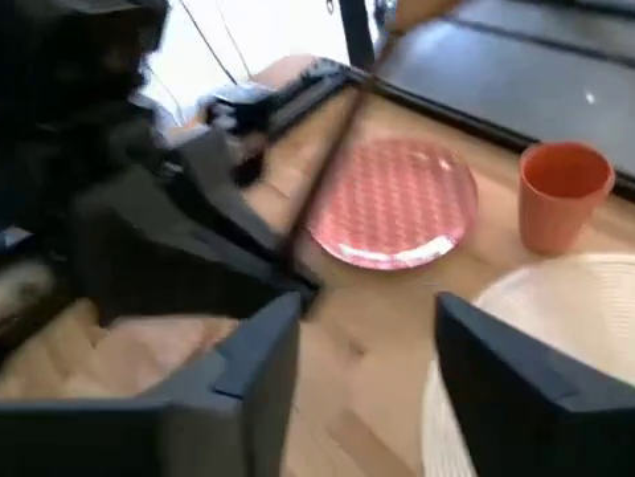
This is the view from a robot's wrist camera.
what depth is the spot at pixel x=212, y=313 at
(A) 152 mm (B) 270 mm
(A)
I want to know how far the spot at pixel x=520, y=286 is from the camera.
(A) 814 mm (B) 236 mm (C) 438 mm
(C)
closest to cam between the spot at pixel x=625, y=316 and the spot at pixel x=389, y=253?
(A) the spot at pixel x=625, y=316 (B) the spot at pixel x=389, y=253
(A)
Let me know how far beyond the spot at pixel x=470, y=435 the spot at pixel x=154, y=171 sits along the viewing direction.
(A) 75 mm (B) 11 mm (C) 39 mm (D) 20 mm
(A)
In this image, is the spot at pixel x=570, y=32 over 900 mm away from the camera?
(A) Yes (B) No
(A)
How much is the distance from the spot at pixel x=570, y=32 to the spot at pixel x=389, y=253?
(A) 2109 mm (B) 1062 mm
(A)
